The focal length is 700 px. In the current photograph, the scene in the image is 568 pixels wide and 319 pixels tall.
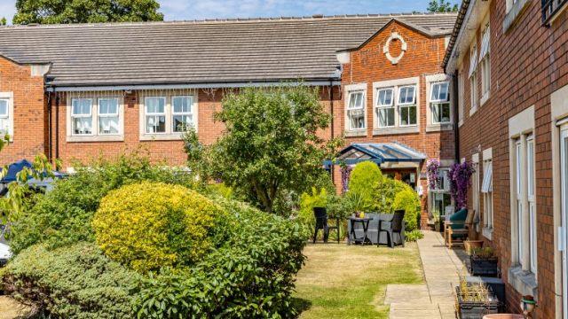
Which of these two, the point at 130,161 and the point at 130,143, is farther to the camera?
the point at 130,143

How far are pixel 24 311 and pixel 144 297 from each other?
296cm

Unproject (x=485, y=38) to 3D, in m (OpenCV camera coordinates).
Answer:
(3.93, -2.37, 13.62)

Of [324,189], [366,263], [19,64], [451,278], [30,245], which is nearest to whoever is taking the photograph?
[30,245]

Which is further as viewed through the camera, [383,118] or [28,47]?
[28,47]

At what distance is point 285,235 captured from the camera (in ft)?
30.0

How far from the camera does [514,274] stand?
834 centimetres

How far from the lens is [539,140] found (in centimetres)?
688

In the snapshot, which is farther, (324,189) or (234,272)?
(324,189)

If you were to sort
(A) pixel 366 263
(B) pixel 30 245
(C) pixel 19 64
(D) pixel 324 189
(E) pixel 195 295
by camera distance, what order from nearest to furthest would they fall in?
(E) pixel 195 295, (B) pixel 30 245, (A) pixel 366 263, (D) pixel 324 189, (C) pixel 19 64

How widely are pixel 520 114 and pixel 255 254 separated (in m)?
3.50

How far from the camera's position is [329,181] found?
76.4 ft

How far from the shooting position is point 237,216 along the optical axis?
957 centimetres

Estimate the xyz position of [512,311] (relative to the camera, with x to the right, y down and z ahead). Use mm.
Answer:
(2874, 1914, 8758)

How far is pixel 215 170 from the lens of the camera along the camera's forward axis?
17625 mm

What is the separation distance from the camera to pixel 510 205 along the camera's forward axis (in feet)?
29.2

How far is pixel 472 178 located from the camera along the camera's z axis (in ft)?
57.6

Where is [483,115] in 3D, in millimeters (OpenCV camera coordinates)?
(4147, -914, 14492)

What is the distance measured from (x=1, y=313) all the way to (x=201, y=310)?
13.0 feet

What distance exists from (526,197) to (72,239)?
5662 mm

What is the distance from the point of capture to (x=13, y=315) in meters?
9.80

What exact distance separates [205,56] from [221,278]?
20880 millimetres

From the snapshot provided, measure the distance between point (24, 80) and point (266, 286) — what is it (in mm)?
20850
